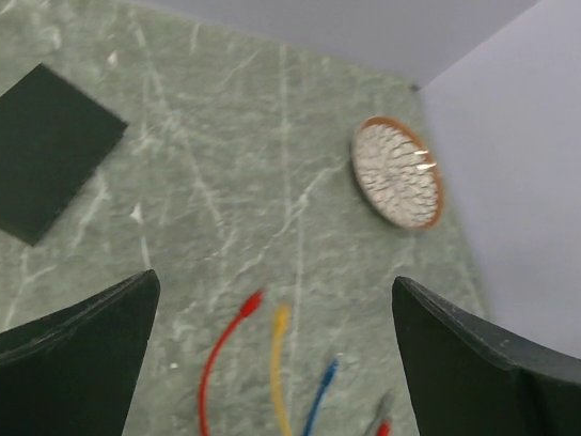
Q: Which one is more distant from the lens: the surface at (x=130, y=294) or the flat black box at (x=36, y=151)?
A: The flat black box at (x=36, y=151).
Q: Guess how far the surface at (x=485, y=46) is from the lens. Use centimeters.
A: 79.1 centimeters.
Q: The surface at (x=153, y=64) closer than the surface at (x=56, y=206)? Answer yes or no.
A: No.
